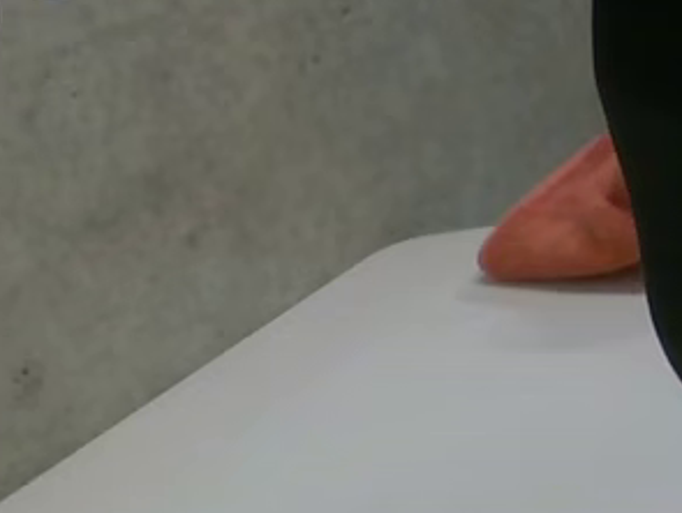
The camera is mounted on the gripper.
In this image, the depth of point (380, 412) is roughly 22.5 inches.
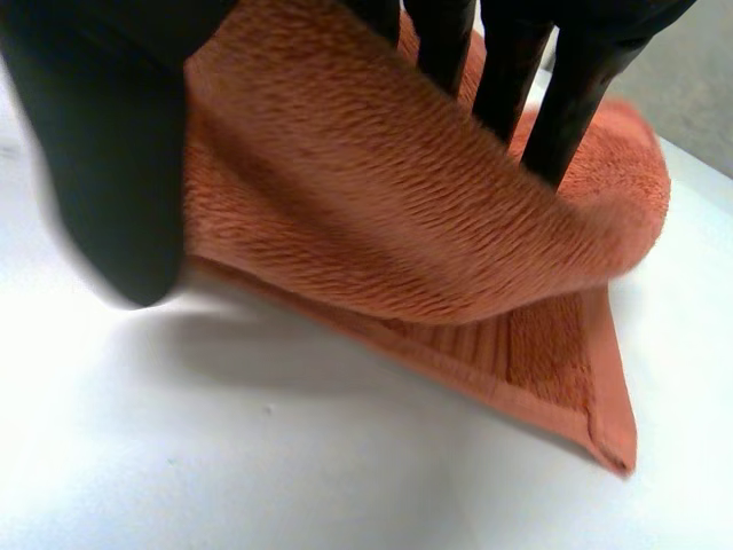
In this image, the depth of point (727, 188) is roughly 19.2 inches.
